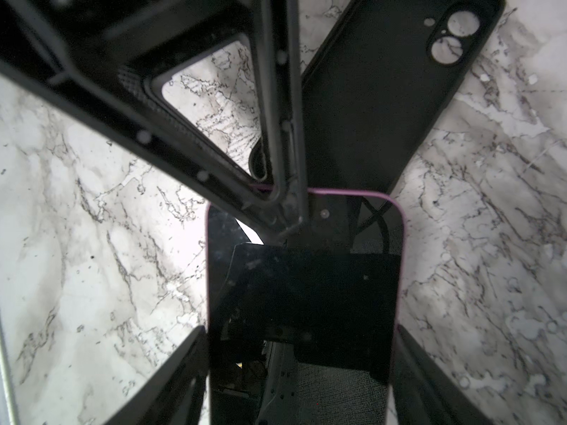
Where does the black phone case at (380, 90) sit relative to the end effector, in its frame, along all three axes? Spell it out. five centimetres to the right, eight centimetres up, eight centimetres forward
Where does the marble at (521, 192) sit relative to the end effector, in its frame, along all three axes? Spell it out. eleven centimetres to the right, four centimetres up, five centimetres forward
